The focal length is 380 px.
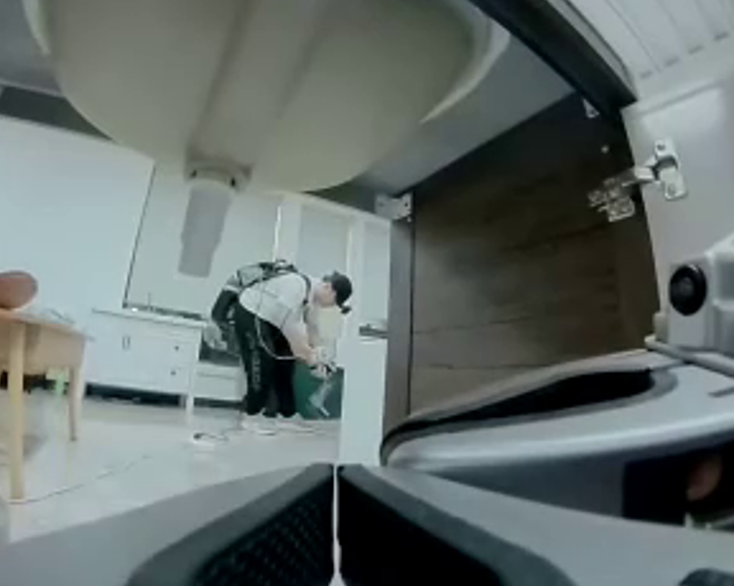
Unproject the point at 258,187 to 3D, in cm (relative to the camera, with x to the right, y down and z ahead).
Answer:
(-11.9, -11.8, 40.6)

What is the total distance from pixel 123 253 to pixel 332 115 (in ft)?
12.713

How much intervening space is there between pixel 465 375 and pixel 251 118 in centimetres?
42.0

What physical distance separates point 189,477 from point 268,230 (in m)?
3.588

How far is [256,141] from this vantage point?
13.10 inches

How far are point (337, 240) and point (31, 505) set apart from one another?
4478mm

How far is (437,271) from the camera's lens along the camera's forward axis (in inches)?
24.03

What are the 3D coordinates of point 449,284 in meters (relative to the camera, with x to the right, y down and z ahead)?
(0.126, -0.013, 0.584)

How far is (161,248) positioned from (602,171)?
4.059m

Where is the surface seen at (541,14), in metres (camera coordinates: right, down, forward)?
(0.151, -0.230, 0.268)

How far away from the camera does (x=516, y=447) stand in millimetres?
86

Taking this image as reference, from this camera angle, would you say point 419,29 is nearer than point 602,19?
Yes

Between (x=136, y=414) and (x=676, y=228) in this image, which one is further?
(x=136, y=414)

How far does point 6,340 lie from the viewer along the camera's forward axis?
703 millimetres

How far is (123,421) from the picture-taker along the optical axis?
2086mm

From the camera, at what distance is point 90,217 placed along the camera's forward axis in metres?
3.216

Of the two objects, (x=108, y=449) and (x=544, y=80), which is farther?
(x=108, y=449)

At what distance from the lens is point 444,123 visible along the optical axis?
20.73 inches

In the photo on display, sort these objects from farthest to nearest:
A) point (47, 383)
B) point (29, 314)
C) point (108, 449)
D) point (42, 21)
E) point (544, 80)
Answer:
point (47, 383) > point (108, 449) > point (29, 314) > point (544, 80) > point (42, 21)

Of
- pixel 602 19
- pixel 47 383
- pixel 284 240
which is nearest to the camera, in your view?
pixel 602 19

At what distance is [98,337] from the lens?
8.994 ft

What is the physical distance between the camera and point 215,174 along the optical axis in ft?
1.114

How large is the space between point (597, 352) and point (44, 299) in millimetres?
4059
